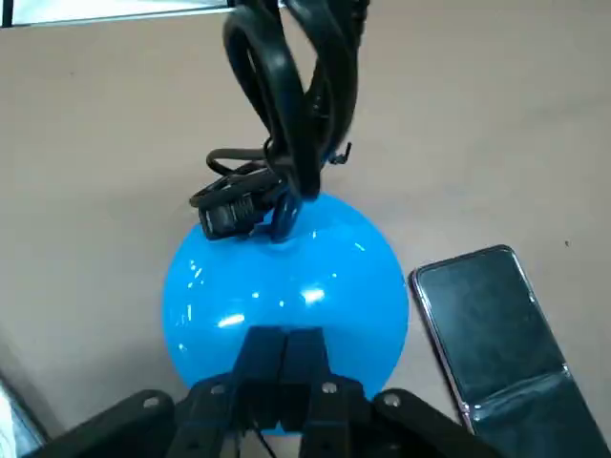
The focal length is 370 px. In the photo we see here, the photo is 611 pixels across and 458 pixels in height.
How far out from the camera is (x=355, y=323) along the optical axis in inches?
8.26

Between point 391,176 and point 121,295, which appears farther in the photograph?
point 391,176

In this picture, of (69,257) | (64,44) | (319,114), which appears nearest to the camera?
(319,114)

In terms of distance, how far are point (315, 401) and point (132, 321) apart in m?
0.15

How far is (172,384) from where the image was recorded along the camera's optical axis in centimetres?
19.5

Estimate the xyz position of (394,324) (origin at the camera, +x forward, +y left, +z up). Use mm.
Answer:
(213, -50, -53)

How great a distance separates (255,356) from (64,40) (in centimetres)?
26.9

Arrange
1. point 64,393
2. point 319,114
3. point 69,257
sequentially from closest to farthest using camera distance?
point 319,114 → point 64,393 → point 69,257

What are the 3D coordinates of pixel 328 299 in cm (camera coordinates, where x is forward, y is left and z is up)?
(21.1, -1.2, -3.8)

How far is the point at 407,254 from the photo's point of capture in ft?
0.78

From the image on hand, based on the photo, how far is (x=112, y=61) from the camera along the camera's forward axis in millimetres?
255

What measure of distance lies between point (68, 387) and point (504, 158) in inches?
12.35

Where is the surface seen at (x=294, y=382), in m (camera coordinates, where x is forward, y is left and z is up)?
(0.105, 0.004, -0.042)

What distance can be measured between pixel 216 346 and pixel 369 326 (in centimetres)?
8.6

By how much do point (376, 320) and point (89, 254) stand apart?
170mm

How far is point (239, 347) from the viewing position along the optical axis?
19.5 centimetres

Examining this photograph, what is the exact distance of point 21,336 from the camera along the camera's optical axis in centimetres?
19.3

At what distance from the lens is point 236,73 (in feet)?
0.32

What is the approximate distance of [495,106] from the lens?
0.29 m

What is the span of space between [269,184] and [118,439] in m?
0.09

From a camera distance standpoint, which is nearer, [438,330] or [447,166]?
[438,330]

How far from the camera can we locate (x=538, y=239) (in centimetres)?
25.5

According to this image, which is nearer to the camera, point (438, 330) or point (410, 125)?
point (438, 330)
